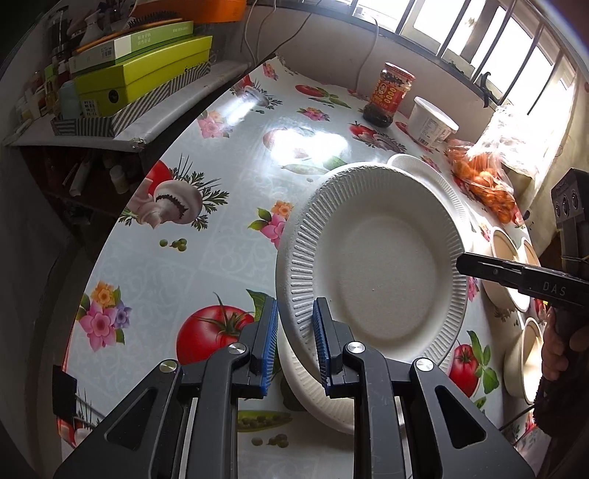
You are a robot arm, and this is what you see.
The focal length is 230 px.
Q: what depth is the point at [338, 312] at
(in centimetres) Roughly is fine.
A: about 13 cm
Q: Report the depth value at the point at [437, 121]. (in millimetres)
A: about 343 mm
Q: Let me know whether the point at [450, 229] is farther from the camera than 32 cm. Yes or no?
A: no
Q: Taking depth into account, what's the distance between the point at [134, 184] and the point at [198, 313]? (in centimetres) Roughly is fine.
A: about 54 cm
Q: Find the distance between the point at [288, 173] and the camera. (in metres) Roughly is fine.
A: about 0.25 m
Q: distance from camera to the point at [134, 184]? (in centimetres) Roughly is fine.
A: about 48 cm
